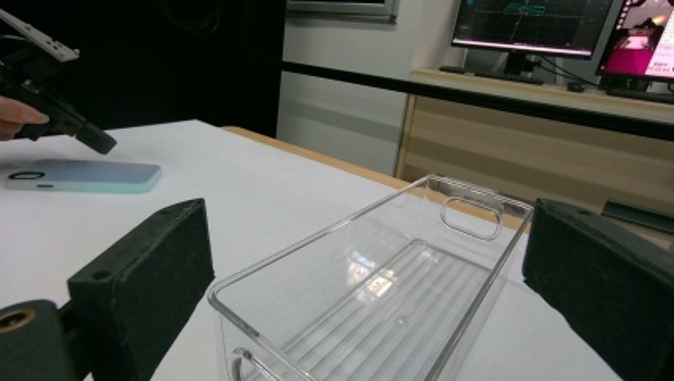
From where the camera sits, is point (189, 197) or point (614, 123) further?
point (614, 123)

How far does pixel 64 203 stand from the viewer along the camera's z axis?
35.4 centimetres

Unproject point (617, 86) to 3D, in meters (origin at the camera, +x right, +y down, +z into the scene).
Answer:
(1.179, -0.434, 1.435)

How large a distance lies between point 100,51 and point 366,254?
1.40 meters

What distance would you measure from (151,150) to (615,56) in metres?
1.70

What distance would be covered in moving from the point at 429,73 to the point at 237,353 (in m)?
1.45

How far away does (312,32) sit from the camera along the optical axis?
5.505ft

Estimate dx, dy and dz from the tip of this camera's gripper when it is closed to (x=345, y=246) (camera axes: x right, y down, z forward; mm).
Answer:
(-2, 33, 128)

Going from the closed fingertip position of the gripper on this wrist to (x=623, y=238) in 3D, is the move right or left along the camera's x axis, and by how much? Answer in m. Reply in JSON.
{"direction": "right", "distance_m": 0.049}

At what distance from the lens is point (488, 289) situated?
0.17 m

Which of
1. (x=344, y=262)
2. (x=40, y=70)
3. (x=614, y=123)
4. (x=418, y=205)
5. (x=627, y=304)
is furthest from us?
(x=614, y=123)

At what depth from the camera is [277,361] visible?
13.1cm

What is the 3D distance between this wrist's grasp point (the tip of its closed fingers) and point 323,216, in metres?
0.28

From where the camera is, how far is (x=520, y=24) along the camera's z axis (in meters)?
1.53

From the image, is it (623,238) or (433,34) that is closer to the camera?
(623,238)

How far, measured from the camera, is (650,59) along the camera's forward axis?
4.283 feet

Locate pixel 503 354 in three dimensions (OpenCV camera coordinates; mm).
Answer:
(111, 110, 229)

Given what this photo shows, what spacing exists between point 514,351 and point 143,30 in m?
1.56

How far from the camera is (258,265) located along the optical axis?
17.4 cm

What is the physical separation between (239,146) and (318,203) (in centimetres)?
24.7

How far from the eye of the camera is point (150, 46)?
134.9cm

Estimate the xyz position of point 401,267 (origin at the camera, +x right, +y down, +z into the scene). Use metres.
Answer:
(0.058, 0.070, 0.310)

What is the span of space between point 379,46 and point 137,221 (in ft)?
4.55

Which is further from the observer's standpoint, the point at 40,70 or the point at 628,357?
the point at 40,70

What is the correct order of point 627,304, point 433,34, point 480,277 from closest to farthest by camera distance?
1. point 627,304
2. point 480,277
3. point 433,34

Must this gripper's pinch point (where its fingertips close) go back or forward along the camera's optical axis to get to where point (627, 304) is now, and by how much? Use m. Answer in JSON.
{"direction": "back", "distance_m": 0.048}

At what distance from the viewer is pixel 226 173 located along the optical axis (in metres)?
0.48
